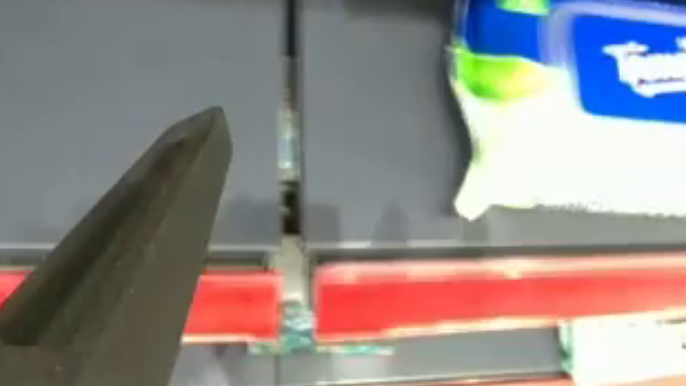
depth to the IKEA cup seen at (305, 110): No IKEA cup in this image.
